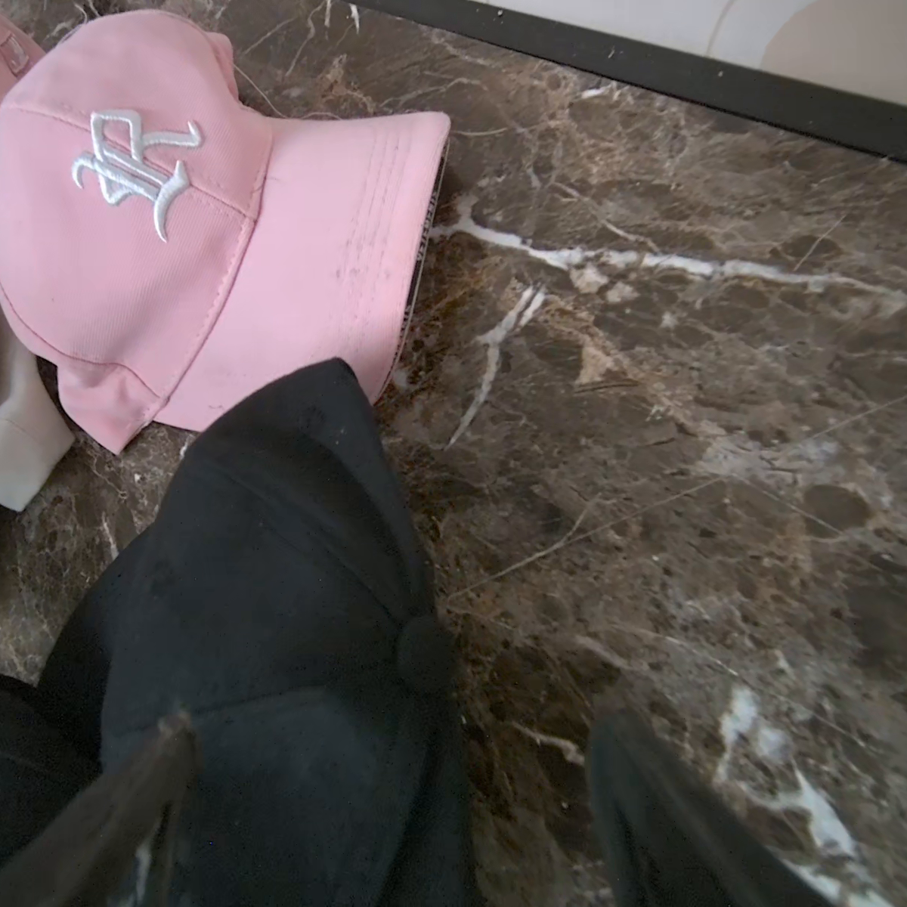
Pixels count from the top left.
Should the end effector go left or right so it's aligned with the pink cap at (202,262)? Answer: Left
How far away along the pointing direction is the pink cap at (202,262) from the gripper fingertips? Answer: 15.5 cm
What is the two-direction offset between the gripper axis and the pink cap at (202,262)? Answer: Left 8.1 cm, then up 5.9 cm
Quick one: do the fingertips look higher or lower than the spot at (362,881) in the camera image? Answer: Higher
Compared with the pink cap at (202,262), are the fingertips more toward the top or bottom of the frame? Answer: Bottom
